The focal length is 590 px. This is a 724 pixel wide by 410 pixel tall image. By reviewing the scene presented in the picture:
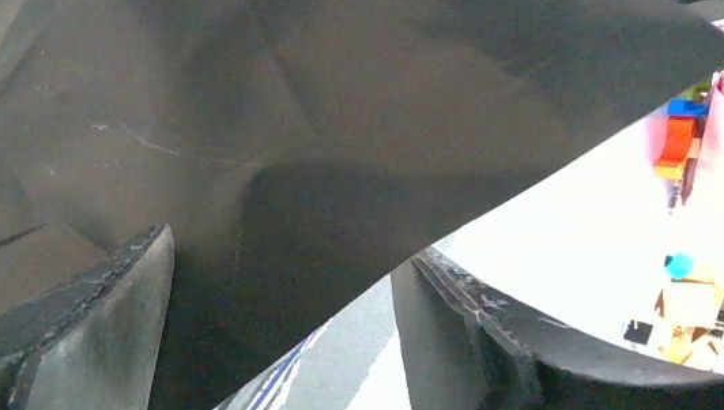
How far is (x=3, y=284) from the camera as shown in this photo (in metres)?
0.158

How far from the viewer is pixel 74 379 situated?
0.258 ft

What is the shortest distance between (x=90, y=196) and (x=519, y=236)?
0.356m

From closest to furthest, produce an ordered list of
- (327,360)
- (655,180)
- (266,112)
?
(266,112)
(327,360)
(655,180)

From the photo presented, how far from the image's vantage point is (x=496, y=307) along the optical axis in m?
0.098

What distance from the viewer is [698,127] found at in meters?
0.737

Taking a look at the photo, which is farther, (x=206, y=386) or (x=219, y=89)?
(x=219, y=89)

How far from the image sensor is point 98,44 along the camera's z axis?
0.574 feet

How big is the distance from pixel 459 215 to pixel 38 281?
122mm

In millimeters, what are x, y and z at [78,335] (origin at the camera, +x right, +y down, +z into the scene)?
(-40, 19, 80)

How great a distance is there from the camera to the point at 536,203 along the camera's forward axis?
477 millimetres

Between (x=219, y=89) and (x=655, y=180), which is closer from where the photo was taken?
(x=219, y=89)

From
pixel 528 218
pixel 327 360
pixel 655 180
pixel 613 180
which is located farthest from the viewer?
pixel 655 180

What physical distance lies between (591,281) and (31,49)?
0.556 m

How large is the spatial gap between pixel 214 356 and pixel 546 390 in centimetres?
8.7

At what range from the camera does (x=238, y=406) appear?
0.258 metres

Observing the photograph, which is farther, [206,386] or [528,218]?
[528,218]

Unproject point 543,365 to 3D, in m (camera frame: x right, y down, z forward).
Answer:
(0.020, 0.018, 0.070)

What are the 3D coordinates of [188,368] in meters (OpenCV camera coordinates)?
(-0.040, 0.038, 0.133)

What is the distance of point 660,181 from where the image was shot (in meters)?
0.753

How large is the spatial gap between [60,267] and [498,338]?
0.133m

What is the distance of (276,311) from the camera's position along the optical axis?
132 millimetres

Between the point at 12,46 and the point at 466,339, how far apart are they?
0.157 meters
